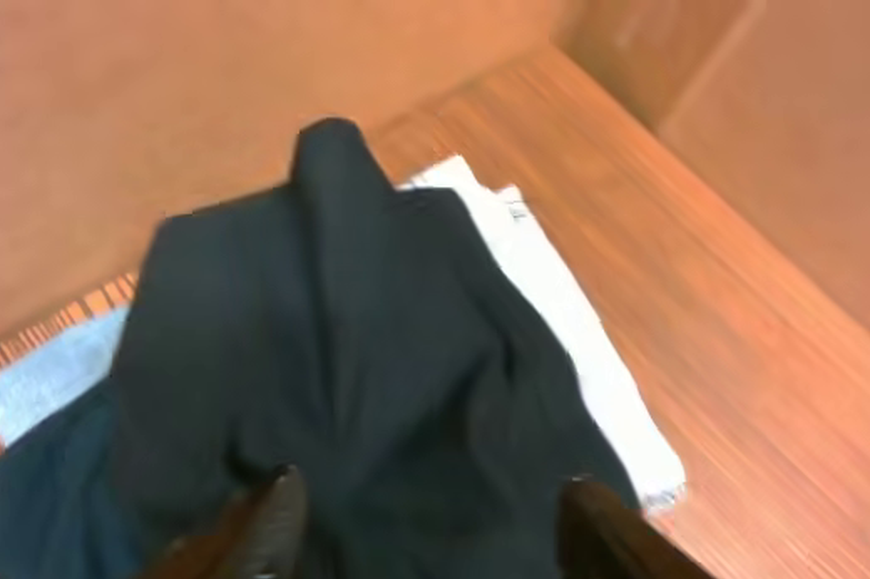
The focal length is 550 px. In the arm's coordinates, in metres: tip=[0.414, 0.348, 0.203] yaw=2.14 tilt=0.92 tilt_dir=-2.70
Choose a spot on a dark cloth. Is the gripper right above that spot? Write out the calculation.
Dark cloth: at (296, 307)
Where the gripper would land: (365, 540)
Offset right in the picture ≈ -0.043 m
Offset up in the picture ≈ 0.101 m
Picture right, in the arm's axes = (cos(yaw), sin(yaw)) = (cos(2.14), sin(2.14)) = (-0.539, 0.842)
Picture up, in the arm's axes = (-sin(yaw), cos(yaw)) = (-0.842, -0.539)
Move = offset right * picture right + offset up * picture up = -0.043 * (-0.539, 0.842) + 0.101 * (-0.842, -0.539) = (-0.062, -0.091) m
Goal = tip + move = (0.414, 0.348) + (-0.062, -0.091) = (0.352, 0.257) m
Distance to move = sqrt((-0.062)^2 + (-0.091)^2) = 0.110 m
Lined up (within 0.02 m)? 0.110 >= 0.02, so no
